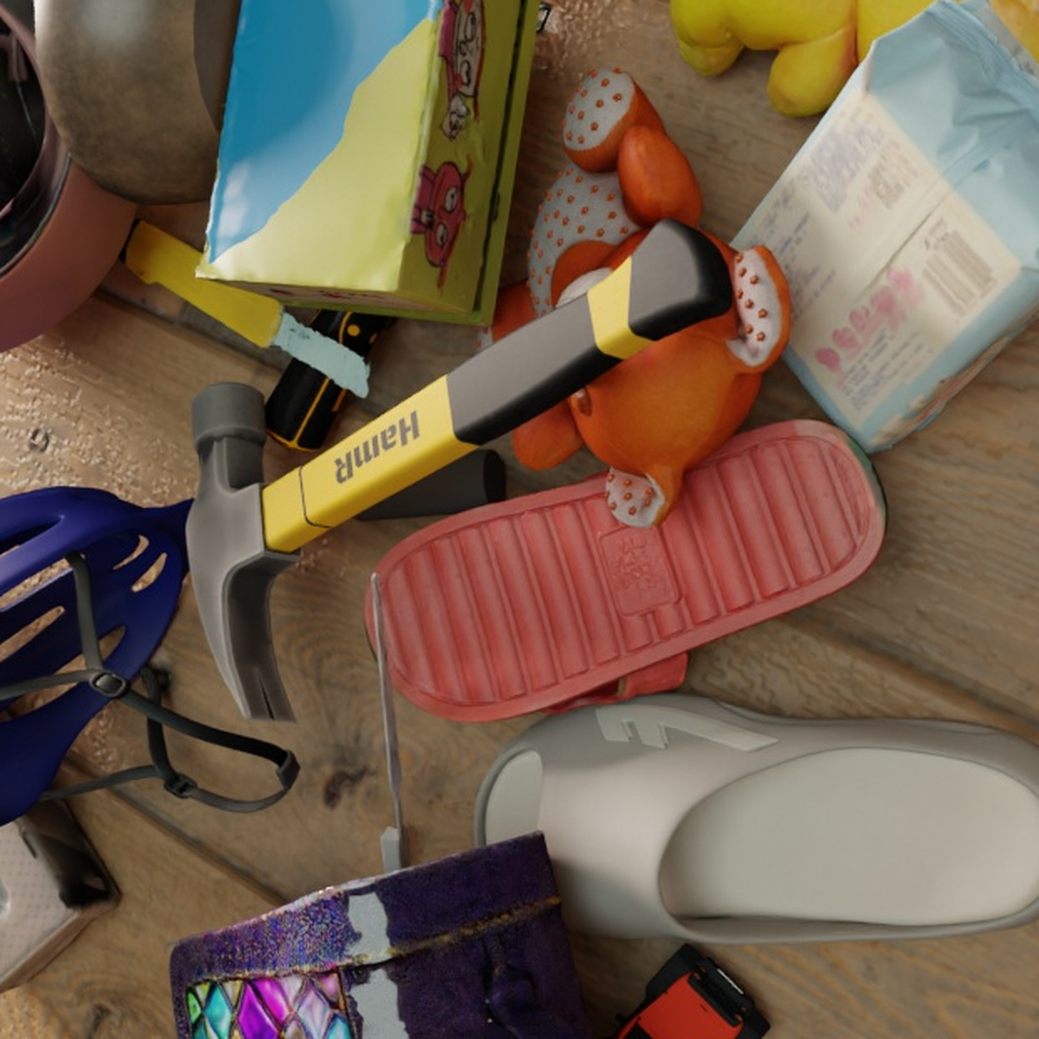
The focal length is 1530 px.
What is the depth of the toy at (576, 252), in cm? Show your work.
Edge pixels: (689, 161), (520, 463)
Real span across the view ≈ 14.7 cm
Span in the image = √((689 − 520)² + (463 − 161)²) = 346 px
Depth = focal length × real span / span in the image = 1530 × 14.7 / 346 = 65.0 cm
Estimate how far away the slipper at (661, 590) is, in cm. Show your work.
Edge pixels: (384, 640), (882, 495)
Real span across the view ≈ 23.3 cm
Span in the image = √((882 − 384)² + (640 − 495)²) = 519 px
Depth = focal length × real span / span in the image = 1530 × 23.3 / 519 = 68.7 cm
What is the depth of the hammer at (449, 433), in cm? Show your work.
Edge pixels: (219, 670), (692, 227)
Real span across the view ≈ 26.8 cm
Span in the image = √((692 − 219)² + (670 − 227)²) = 648 px
Depth = focal length × real span / span in the image = 1530 × 26.8 / 648 = 63.3 cm
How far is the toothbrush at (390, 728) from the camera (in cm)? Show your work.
Edge pixels: (378, 574), (396, 871)
Real span across the view ≈ 13.8 cm
Span in the image = √((396 − 378)² + (871 − 574)²) = 298 px
Depth = focal length × real span / span in the image = 1530 × 13.8 / 298 = 70.9 cm
